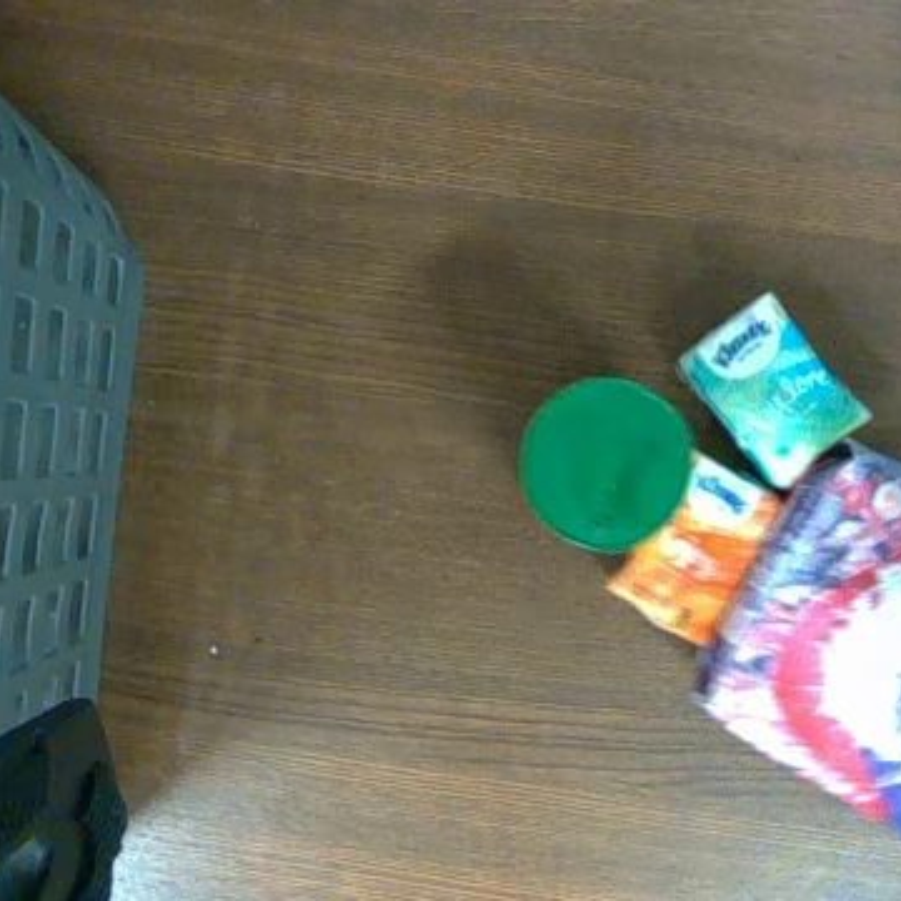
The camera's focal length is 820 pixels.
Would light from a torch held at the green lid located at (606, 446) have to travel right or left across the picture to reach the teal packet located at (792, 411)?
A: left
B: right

B

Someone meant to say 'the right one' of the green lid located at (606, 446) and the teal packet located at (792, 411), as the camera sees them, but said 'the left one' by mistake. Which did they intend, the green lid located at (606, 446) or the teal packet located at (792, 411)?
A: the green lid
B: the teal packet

B

